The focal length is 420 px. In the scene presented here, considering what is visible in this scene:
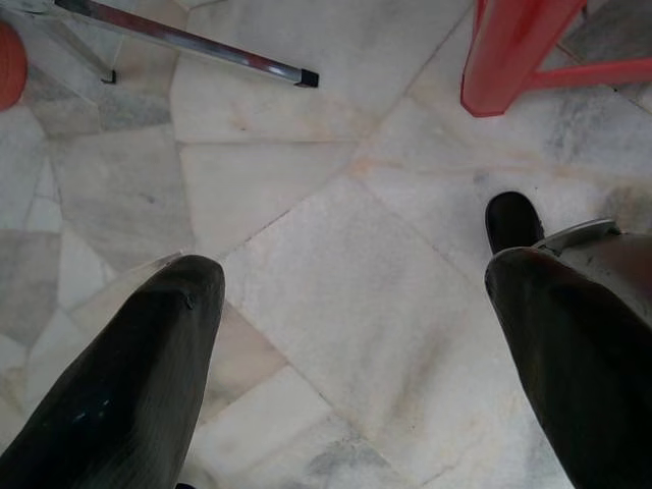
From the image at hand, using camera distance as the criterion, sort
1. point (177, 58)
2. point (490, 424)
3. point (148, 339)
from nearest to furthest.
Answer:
point (148, 339) < point (490, 424) < point (177, 58)

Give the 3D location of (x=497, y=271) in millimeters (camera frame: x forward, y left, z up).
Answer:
(98, -40, -6)

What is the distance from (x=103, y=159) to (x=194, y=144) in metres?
0.206

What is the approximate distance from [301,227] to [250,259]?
4.28 inches

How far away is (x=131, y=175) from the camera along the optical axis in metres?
0.759

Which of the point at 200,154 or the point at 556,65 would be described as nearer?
the point at 556,65

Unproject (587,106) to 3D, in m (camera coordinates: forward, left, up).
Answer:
(0.552, -0.347, 0.187)

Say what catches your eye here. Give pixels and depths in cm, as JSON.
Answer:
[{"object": "marble floor", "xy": [306, 284], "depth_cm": 68.1}, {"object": "metal bar", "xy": [182, 38], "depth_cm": 49.6}, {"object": "red stool", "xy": [508, 51], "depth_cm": 36.9}]

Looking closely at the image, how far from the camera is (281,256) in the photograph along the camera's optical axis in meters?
0.687

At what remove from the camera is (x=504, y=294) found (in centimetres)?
9.5

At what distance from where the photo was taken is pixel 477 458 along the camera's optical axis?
635 millimetres

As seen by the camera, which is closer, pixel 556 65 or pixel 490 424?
pixel 556 65

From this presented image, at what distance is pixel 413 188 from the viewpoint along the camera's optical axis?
61.8 cm

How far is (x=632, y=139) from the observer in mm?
544

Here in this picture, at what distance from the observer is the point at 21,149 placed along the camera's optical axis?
0.844 meters

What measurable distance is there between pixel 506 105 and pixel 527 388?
0.532m

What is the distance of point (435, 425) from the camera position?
64.6 centimetres

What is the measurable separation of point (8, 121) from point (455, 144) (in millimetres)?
890
